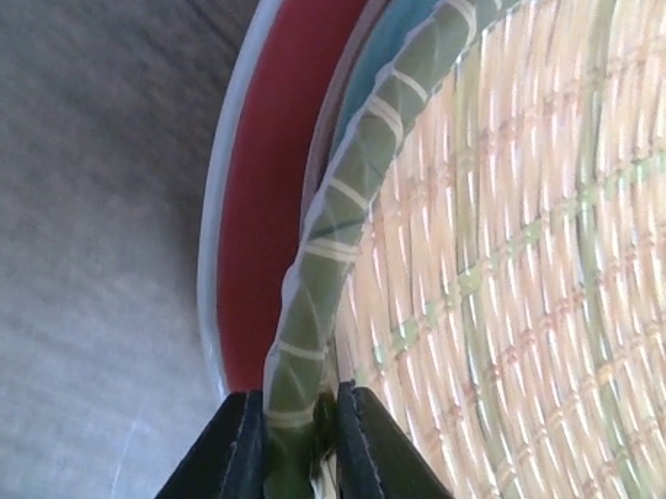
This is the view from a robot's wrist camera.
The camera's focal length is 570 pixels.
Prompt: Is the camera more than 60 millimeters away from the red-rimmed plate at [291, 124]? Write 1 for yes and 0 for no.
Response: 1

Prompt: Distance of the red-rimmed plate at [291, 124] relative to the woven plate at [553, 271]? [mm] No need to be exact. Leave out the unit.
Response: 85

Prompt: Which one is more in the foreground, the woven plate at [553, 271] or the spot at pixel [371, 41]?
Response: spot at pixel [371, 41]

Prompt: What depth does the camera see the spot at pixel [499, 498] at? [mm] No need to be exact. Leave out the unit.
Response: 144

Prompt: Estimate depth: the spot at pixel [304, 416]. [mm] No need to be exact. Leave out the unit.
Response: 79

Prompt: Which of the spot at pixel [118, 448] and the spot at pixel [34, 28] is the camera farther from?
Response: spot at pixel [118, 448]

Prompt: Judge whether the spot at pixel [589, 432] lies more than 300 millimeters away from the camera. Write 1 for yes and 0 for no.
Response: 0

